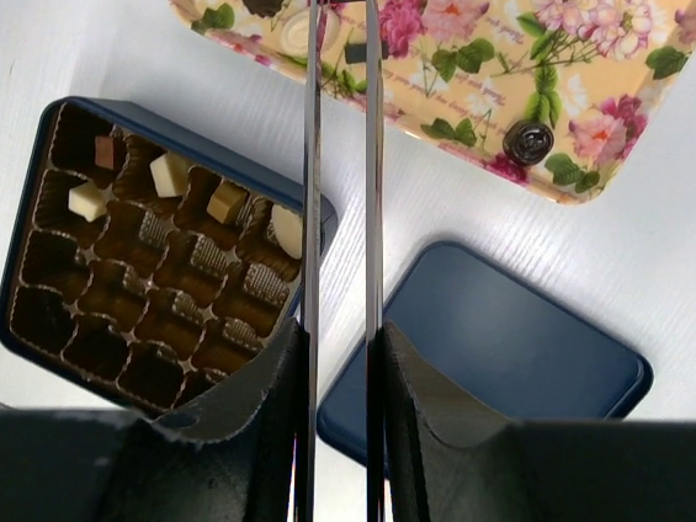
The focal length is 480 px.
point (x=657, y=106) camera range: 10.7 inches
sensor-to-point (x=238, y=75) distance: 12.4 inches
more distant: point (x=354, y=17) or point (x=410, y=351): point (x=354, y=17)
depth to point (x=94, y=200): 12.3 inches
